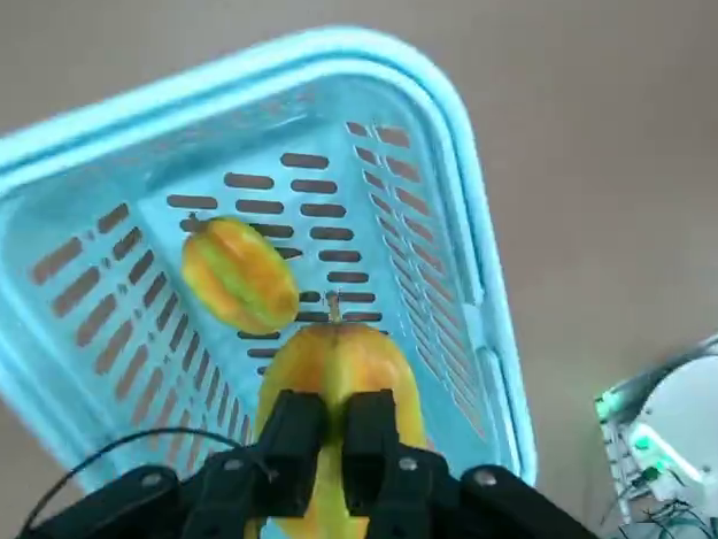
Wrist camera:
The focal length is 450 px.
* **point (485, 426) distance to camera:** 29.0cm.
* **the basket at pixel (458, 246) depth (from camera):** 21.7cm.
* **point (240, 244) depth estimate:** 30.9cm.
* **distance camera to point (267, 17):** 31.9cm.
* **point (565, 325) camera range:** 47.6cm.
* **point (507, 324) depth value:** 23.4cm.
